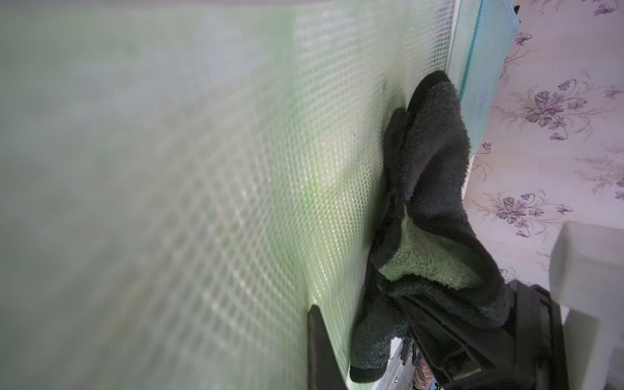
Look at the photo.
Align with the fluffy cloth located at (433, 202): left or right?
Right, judging by the image.

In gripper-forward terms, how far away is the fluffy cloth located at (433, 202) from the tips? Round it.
About 0.06 meters along the axis.

